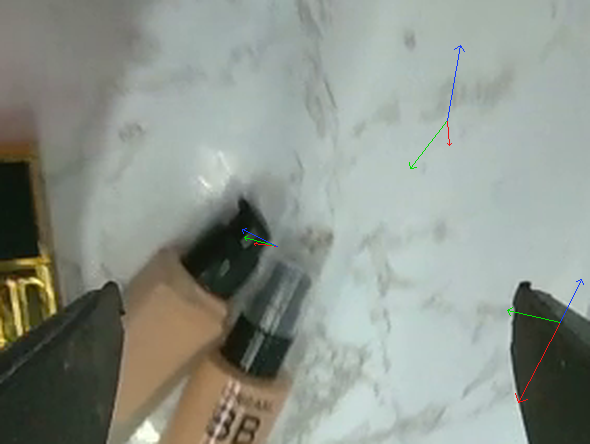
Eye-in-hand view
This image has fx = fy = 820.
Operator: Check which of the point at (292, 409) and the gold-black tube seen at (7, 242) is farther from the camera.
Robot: The point at (292, 409)
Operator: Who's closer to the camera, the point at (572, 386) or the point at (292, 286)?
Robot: The point at (572, 386)
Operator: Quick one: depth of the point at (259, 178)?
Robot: Around 0.304 metres
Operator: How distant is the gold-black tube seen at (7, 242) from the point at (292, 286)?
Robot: Around 0.098 metres
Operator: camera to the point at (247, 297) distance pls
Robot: Around 0.299 metres
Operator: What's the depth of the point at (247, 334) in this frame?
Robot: Around 0.294 metres
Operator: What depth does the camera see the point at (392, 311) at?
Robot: Around 0.330 metres
